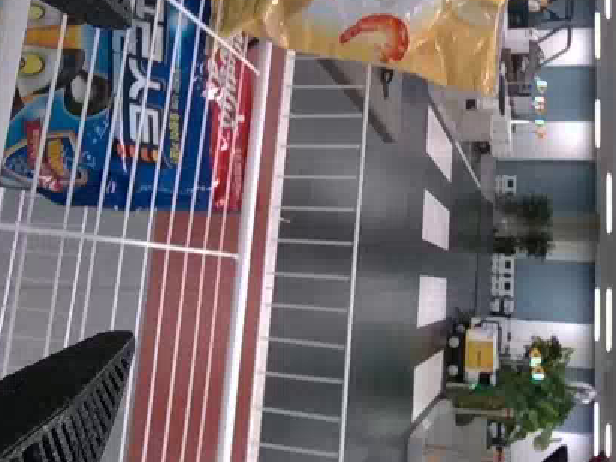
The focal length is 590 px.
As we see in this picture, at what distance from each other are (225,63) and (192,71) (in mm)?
32

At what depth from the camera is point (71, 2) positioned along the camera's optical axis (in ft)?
0.456

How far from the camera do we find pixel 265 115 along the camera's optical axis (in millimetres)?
524

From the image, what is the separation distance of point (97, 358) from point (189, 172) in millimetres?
350

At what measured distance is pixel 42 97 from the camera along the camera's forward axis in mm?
436

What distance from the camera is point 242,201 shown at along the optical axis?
19.95 inches

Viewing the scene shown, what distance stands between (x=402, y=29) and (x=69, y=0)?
0.332 meters

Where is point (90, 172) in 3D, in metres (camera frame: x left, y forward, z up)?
(0.161, 0.453, 0.045)

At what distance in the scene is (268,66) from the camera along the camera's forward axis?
0.508m

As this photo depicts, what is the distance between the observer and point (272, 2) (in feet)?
1.408

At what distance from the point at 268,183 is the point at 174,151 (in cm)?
8.4

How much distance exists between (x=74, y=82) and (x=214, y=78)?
0.103 m

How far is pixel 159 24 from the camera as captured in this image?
0.446 meters

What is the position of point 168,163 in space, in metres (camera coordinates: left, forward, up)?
(0.108, 0.471, 0.054)

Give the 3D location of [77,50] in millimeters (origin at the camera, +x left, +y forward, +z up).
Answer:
(168, 437, 133)

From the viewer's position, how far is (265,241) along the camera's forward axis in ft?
1.645

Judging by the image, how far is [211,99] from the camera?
478 millimetres

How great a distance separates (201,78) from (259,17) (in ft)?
0.235
